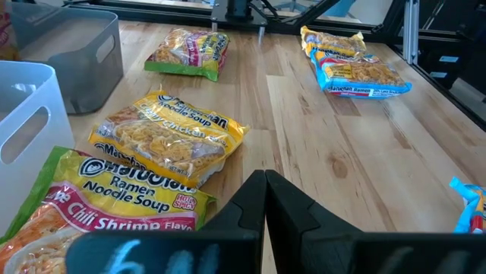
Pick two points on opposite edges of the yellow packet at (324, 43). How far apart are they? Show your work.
True size ≈ 12.3 cm
Endpoints: (301, 41), (365, 48)
Apparent size = sqrt((365 - 301)^2 + (48 - 41)^2) = 64 px
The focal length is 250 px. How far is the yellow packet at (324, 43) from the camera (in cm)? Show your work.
Distance from the camera = focal length * true size / apparent size = 250 * 12.3 / 64 = 48.0 cm
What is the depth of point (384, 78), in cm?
37.8
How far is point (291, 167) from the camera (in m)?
0.272
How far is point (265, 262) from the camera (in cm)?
19.4
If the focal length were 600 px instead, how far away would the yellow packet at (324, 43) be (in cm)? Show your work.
Distance from the camera = focal length * true size / apparent size = 600 * 12.3 / 64 = 115.3 cm
